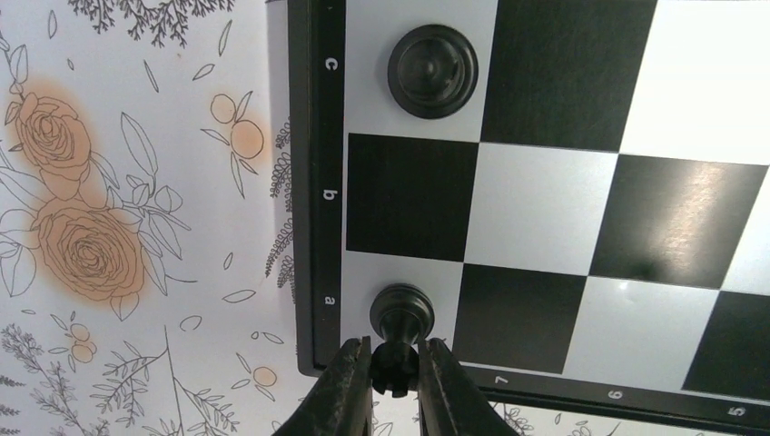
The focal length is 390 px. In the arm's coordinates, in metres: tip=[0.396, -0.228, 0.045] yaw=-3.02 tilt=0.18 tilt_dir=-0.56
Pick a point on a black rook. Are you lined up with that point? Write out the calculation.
Black rook: pixel (400, 313)
Going straight down, the gripper lands at: (394, 358)
Gap right in the image ≈ 0.000 m
Gap up in the image ≈ 0.006 m
Image right, in the arm's axes = (cos(yaw), sin(yaw)) = (cos(-3.02), sin(-3.02)) = (-0.993, -0.121)
Image up, in the arm's axes = (-sin(yaw), cos(yaw)) = (0.121, -0.993)
Move = gap right × image right + gap up × image up = 0.000 × (-0.993, -0.121) + 0.006 × (0.121, -0.993) = (0.001, -0.006) m
Goal = tip + move = (0.396, -0.228) + (0.001, -0.006) = (0.397, -0.234) m
Distance to move = √(0.001² + (-0.006)²) = 0.006 m
Lined up (within 0.02 m)? 0.006 < 0.02, so yes
